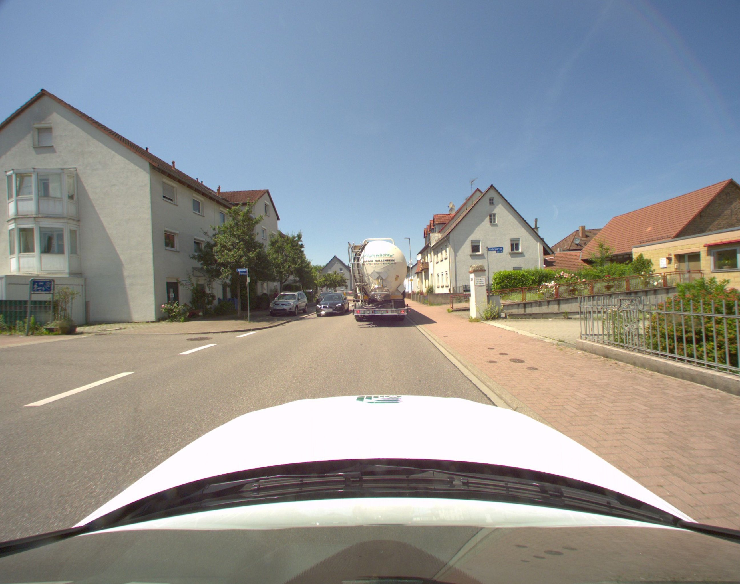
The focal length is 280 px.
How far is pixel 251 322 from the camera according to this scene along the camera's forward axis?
14546 mm

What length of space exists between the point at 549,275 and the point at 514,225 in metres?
7.16

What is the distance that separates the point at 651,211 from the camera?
29.2 metres

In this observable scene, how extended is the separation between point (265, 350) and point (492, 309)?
30.1ft

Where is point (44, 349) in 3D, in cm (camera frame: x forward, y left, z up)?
(771, 919, -163)

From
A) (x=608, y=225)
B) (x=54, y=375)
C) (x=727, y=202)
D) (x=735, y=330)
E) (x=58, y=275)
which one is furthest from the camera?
(x=608, y=225)

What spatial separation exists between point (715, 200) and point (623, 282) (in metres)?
15.2

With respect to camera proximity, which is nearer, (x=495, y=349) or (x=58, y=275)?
(x=495, y=349)

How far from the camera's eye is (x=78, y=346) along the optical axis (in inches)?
321

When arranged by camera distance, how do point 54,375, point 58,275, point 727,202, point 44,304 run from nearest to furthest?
point 54,375 < point 44,304 < point 58,275 < point 727,202

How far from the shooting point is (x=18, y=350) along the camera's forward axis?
297 inches

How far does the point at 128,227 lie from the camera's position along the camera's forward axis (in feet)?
47.6

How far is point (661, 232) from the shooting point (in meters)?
25.0

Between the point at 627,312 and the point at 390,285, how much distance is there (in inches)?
301

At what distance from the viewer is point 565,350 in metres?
6.05

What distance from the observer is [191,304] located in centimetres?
1641

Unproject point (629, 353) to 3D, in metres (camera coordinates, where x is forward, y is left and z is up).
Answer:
(4.78, -4.39, -1.08)

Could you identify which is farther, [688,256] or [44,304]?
[688,256]

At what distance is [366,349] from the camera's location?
287 inches

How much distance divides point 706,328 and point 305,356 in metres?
7.16

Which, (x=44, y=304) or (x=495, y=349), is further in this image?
(x=44, y=304)

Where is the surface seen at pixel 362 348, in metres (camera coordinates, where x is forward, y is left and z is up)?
(7.39, 0.34, -1.54)

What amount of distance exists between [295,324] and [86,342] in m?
7.51
